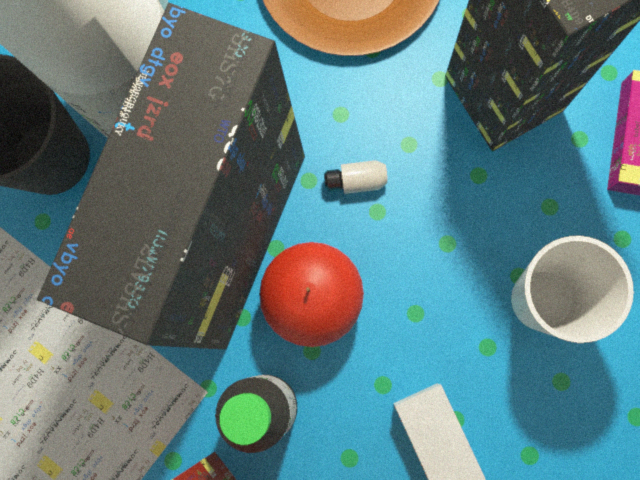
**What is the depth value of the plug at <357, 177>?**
58.2 centimetres

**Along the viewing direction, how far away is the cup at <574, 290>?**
57.2 centimetres

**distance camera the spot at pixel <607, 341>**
57.7 centimetres

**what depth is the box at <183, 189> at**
37.5 centimetres

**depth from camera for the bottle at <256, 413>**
47.1 centimetres

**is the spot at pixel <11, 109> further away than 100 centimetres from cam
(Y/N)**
N

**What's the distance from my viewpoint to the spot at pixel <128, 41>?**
42.9 centimetres

